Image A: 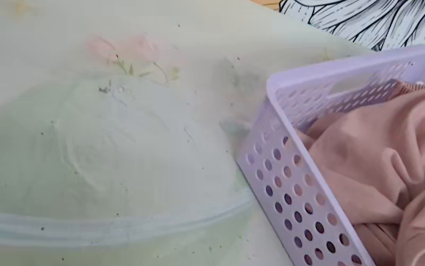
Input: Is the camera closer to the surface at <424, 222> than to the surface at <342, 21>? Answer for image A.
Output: Yes.
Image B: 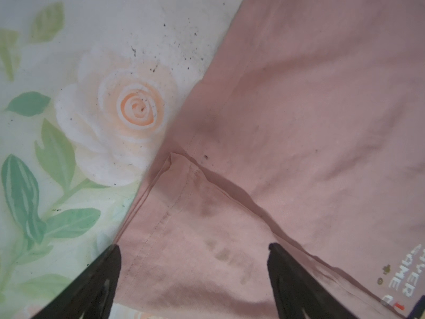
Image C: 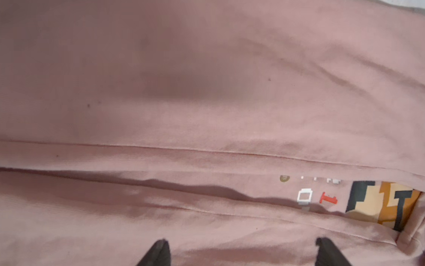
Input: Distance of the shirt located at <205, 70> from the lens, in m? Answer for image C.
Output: 0.148 m.
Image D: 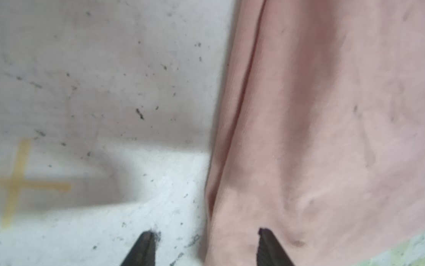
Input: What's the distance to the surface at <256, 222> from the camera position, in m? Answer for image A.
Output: 0.292 m.
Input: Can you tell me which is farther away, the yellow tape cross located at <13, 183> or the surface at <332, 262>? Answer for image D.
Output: The surface at <332, 262>.
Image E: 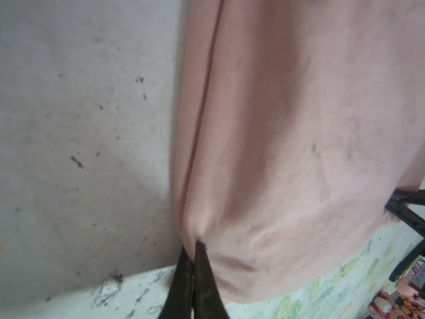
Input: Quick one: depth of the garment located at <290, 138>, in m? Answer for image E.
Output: 0.071 m.
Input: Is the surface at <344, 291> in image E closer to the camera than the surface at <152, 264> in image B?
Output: No.
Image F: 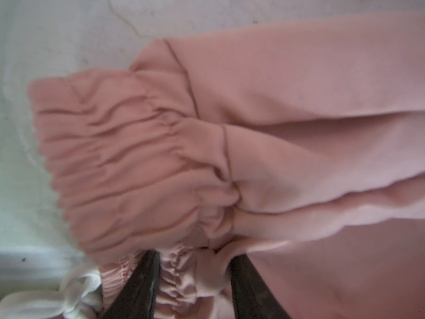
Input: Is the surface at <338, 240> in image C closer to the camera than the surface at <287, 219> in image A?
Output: Yes.
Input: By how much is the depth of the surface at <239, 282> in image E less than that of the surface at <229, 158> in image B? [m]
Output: 0.040 m.
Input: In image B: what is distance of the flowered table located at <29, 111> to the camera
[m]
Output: 0.115 m.
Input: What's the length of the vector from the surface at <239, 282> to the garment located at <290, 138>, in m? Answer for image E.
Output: 0.091 m.
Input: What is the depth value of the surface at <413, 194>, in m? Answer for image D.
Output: 0.167 m.
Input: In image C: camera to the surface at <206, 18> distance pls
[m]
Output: 0.141 m.
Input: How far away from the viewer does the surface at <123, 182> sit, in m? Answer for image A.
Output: 0.270 m.
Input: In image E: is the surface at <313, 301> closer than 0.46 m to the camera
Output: Yes.
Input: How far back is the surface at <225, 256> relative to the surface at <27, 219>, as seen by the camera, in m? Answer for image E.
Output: 0.049 m.
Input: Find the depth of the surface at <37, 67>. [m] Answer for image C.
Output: 0.134 m.
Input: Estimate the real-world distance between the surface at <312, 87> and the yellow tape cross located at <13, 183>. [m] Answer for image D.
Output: 0.115 m.
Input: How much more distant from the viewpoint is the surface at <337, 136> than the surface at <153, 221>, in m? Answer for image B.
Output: 0.028 m.
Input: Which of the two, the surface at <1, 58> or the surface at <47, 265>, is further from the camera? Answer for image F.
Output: The surface at <47, 265>.
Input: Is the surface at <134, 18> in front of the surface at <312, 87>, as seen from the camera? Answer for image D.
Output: Yes.
